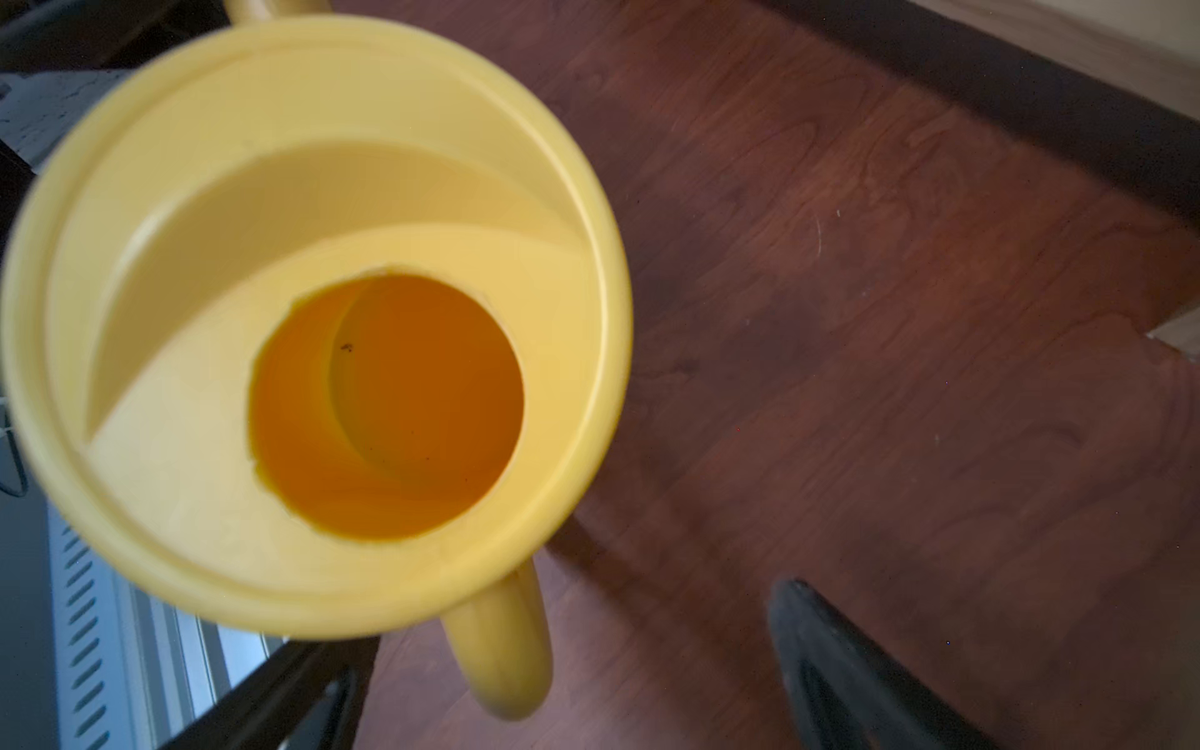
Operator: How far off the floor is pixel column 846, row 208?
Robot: 0.000 m
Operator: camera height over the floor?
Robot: 0.188 m
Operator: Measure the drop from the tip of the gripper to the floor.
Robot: 0.084 m
